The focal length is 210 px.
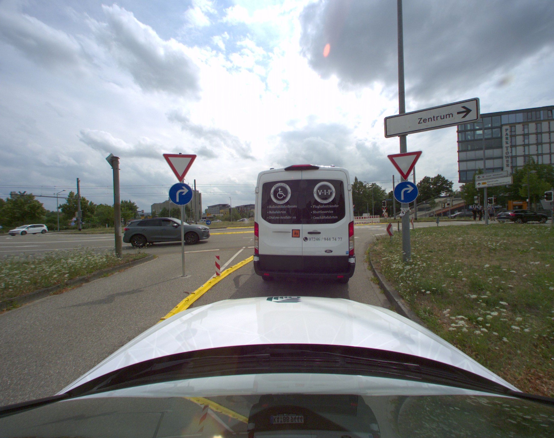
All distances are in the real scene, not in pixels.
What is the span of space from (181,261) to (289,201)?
545cm

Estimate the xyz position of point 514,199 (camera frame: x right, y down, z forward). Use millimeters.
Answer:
(55889, -4222, 49542)

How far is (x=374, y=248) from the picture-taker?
751 cm

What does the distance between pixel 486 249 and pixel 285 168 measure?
25.3 ft

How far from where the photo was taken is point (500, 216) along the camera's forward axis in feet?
73.7

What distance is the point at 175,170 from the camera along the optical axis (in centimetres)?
547

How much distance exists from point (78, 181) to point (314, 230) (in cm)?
4589

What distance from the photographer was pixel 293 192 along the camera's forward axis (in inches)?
163

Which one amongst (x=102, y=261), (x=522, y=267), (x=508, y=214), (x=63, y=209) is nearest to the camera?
(x=522, y=267)

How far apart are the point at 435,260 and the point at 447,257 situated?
0.53 meters

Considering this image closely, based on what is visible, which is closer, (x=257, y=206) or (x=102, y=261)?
(x=257, y=206)

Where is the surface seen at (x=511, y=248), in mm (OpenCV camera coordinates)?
(7725, 1028, 6935)

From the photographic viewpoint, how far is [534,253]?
237 inches

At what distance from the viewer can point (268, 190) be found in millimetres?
4157

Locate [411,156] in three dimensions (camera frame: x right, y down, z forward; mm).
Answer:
(3533, -1630, 5584)

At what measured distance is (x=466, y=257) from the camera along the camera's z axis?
603cm

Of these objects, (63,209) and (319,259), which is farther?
(63,209)

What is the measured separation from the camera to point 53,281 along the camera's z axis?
465 cm

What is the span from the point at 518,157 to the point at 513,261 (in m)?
81.8

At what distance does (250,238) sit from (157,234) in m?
5.40

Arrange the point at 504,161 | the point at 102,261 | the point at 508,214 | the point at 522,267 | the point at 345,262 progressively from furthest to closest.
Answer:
the point at 504,161 > the point at 508,214 > the point at 102,261 > the point at 522,267 > the point at 345,262

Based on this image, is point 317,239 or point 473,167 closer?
point 317,239

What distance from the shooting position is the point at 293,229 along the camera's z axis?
3.98m
